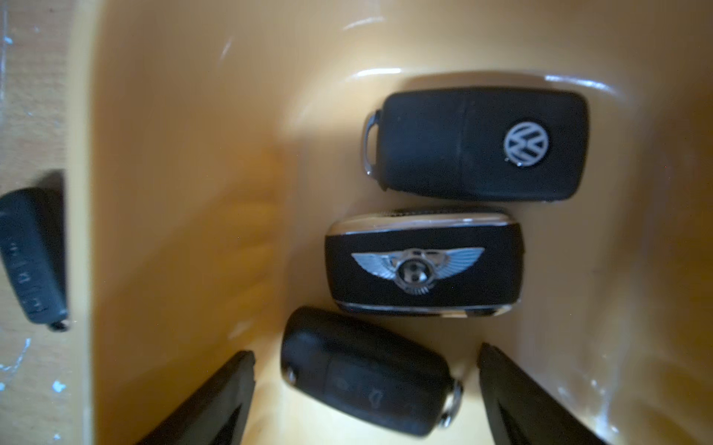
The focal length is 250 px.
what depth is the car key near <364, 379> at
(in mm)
The camera is 91 mm from the car key near <364, 379>.
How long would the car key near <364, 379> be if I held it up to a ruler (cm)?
Looks like 7.5 cm.
